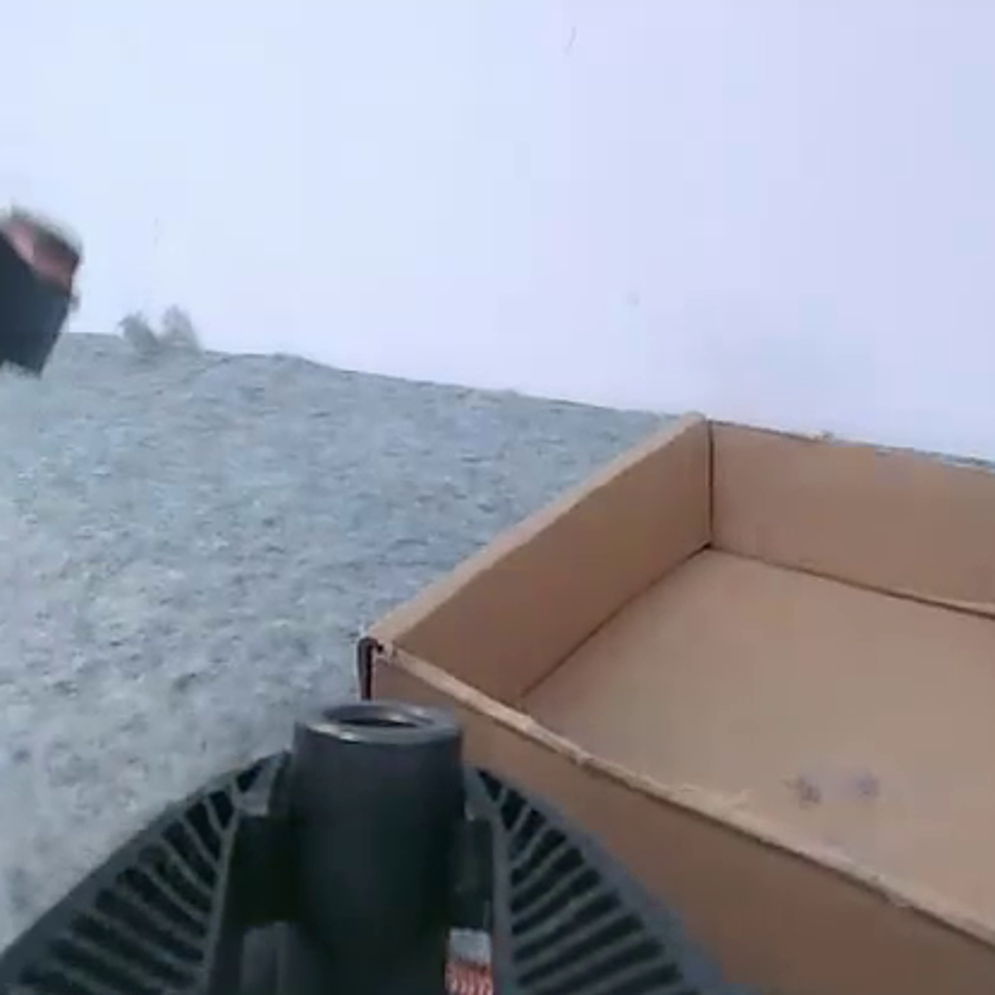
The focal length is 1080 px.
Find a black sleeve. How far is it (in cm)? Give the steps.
Position in the image: (369, 895)
Opposite edges: (290, 878), (452, 892)
Size in the image = sqrt((452 - 290)^2 + (892 - 878)^2) = 163 px
Actual size: about 1.8 cm
Distance = focal length * actual size / size in the image = 1080 * 1.8 / 163 = 11.9 cm
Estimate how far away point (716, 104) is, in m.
0.406
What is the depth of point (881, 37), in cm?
37.5
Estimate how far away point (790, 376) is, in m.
0.441
